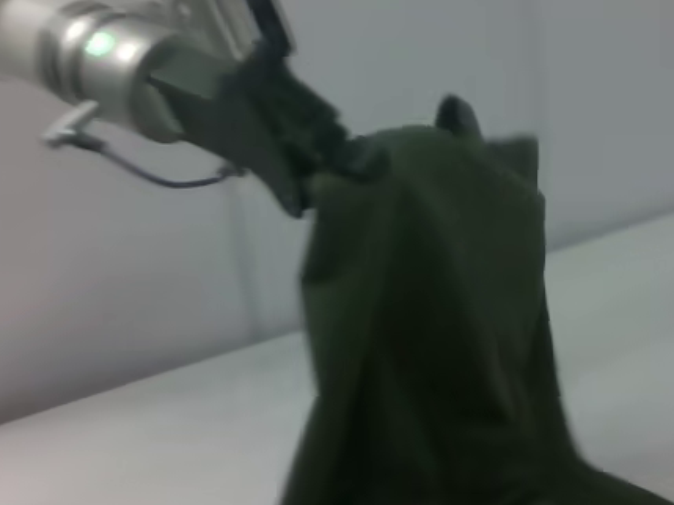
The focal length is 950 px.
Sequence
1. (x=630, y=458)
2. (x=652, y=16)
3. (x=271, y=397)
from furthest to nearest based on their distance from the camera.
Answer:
(x=652, y=16) → (x=271, y=397) → (x=630, y=458)

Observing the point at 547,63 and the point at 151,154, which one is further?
the point at 547,63

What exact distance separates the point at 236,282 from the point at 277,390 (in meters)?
0.181

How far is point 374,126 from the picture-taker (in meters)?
1.015

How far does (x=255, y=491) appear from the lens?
644mm

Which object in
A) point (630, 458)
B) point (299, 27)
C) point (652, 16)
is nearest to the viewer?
point (630, 458)

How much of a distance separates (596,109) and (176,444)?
2.182 ft

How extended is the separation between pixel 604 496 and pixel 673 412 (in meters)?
0.143

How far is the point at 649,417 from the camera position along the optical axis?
0.623m

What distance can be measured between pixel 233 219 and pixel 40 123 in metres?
0.202

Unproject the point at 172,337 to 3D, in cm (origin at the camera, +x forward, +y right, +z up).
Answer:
(96.2, -16.3, -8.4)

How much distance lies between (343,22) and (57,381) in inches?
17.61

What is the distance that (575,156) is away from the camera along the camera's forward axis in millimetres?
1141

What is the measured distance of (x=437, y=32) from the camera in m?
1.024

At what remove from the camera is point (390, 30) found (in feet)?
3.275

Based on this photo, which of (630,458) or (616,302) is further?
(616,302)

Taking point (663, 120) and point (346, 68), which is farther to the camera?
point (663, 120)

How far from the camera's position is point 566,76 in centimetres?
110.9

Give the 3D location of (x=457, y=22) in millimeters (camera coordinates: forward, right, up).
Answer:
(1032, 132, 251)

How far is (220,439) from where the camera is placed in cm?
74.7

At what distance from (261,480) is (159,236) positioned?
1.140 feet

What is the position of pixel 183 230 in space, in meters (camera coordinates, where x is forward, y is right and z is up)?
(0.946, -0.150, 0.022)

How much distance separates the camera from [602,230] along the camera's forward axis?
1.179 m
